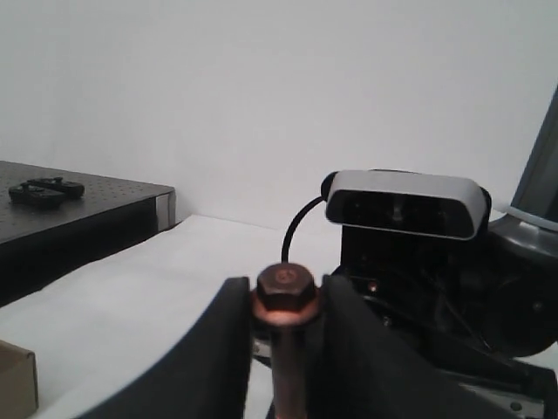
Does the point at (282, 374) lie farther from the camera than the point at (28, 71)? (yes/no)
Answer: No
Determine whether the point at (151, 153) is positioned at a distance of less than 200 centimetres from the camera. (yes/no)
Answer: Yes
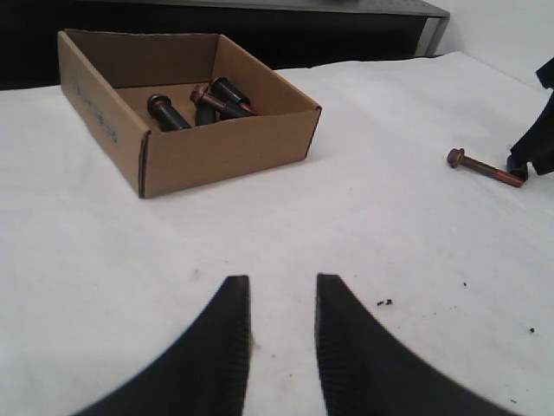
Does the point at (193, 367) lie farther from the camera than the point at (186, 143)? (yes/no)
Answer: No
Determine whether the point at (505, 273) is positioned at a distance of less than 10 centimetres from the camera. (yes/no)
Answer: No
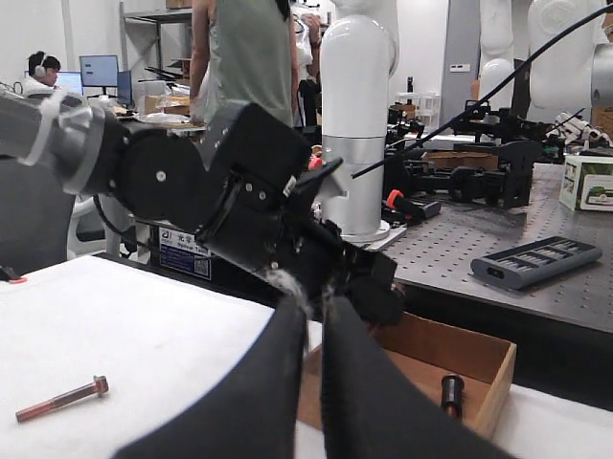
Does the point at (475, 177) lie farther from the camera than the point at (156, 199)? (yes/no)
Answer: Yes
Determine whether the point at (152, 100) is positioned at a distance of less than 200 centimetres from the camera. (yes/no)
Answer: No
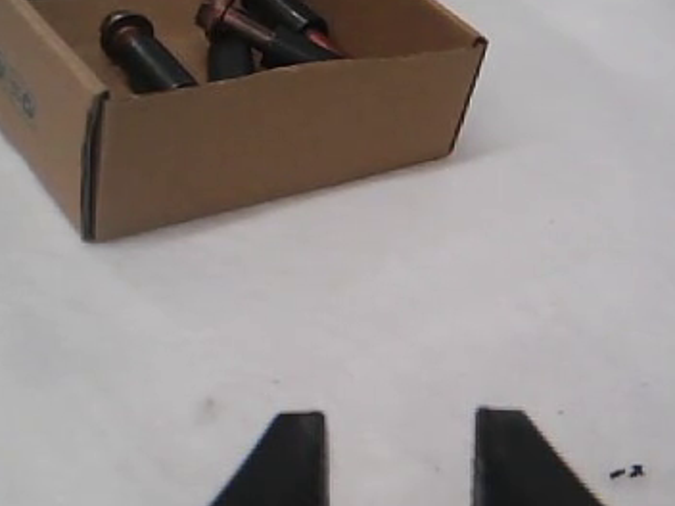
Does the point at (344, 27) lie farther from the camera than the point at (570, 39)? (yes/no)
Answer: No
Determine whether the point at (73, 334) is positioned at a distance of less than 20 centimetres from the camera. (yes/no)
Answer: No
